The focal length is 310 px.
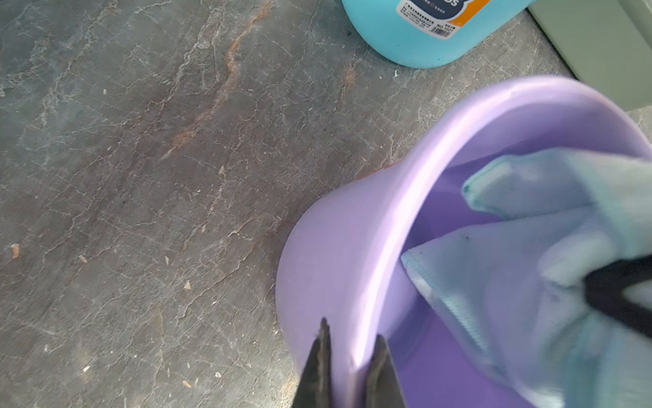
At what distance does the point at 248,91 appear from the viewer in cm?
28.5

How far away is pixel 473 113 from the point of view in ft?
0.306

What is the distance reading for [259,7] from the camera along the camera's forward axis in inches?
11.73

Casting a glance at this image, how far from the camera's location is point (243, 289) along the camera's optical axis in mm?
263

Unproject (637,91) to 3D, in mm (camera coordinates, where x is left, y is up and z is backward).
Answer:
(-384, 129, -347)

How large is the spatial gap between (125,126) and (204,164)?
0.212ft

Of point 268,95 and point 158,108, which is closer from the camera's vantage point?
point 158,108

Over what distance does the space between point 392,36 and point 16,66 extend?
0.299m

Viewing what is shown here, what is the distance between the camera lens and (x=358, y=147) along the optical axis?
30.4cm

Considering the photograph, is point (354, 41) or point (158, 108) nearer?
point (158, 108)

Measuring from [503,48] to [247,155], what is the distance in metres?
0.341

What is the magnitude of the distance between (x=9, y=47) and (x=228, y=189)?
185 millimetres

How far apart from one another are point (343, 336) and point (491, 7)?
249 millimetres

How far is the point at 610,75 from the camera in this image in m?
0.359

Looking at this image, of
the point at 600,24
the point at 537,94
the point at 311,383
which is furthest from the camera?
the point at 600,24

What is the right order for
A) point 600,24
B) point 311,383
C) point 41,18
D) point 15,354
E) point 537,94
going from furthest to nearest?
point 600,24
point 41,18
point 15,354
point 537,94
point 311,383

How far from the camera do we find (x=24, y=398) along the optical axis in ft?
0.735

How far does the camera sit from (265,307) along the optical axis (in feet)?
0.871

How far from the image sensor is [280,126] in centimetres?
28.8

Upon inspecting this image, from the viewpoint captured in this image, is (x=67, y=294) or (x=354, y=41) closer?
(x=67, y=294)

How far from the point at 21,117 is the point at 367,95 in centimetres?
27.9

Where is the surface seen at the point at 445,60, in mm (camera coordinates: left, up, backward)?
(-122, 137, -300)

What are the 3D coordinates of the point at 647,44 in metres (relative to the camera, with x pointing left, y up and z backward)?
(-0.354, 0.164, -0.308)
